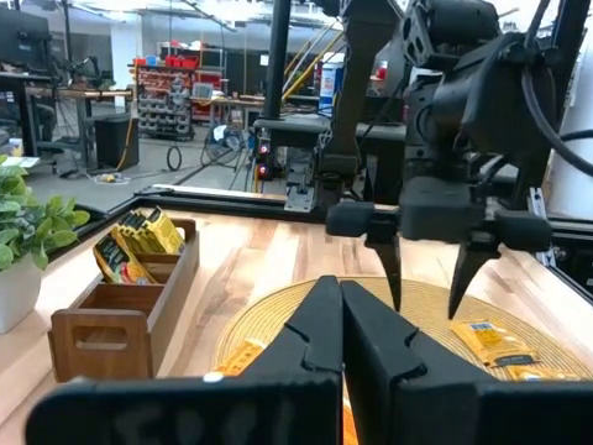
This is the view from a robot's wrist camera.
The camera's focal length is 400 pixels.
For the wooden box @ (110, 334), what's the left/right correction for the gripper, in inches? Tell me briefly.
It's 6.7 inches to the left.
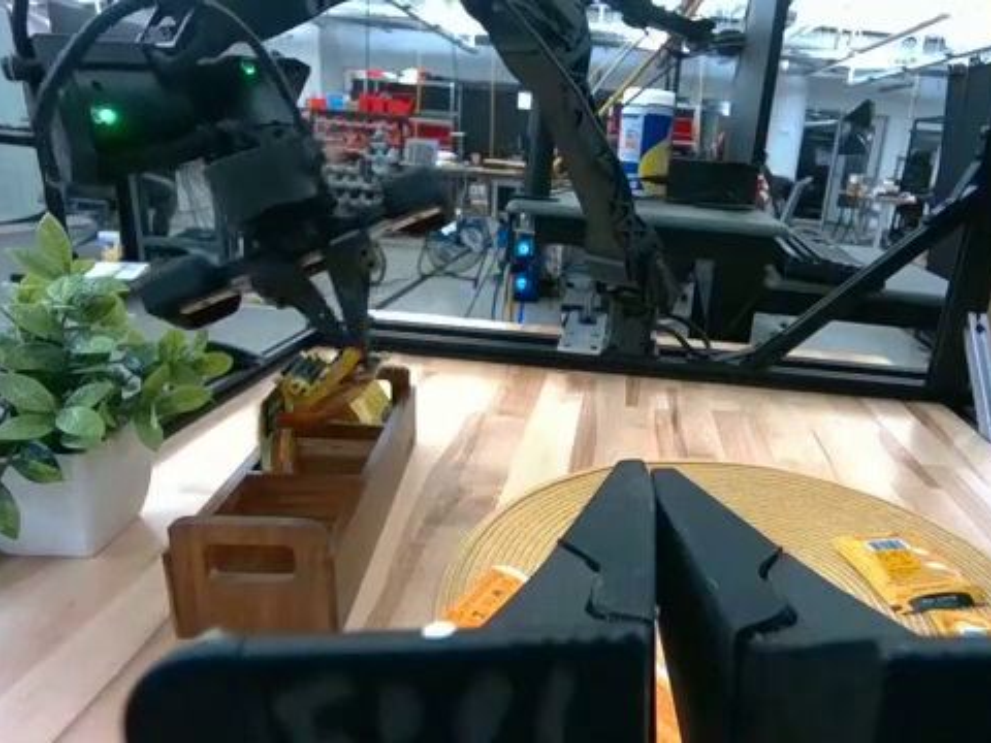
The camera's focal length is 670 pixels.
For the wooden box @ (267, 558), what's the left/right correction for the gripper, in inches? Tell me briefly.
It's 6.7 inches to the left.
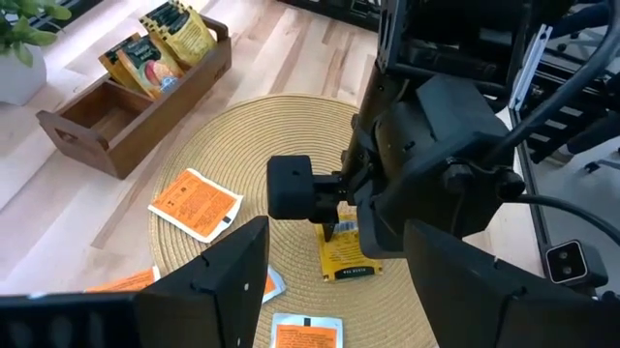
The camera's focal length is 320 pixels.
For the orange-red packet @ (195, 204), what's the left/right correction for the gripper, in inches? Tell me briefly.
It's 5.4 inches to the left.
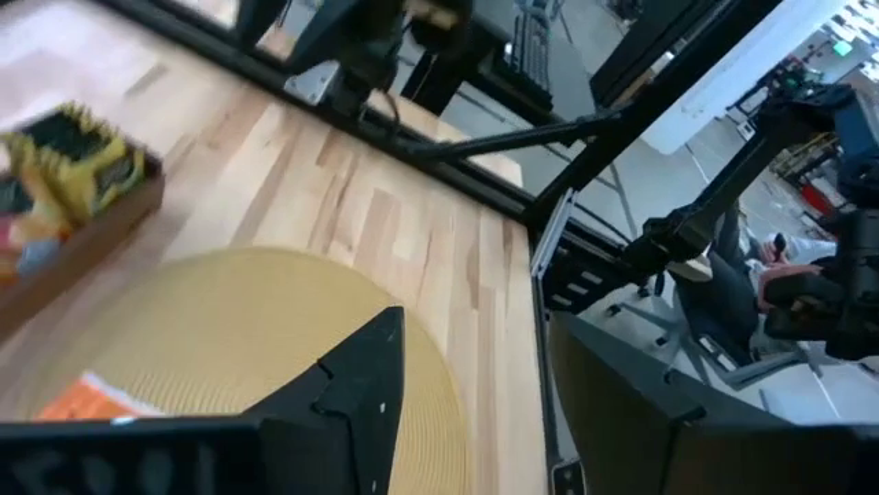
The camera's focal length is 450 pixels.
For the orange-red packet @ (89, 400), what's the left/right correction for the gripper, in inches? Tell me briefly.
It's 10.4 inches to the left.
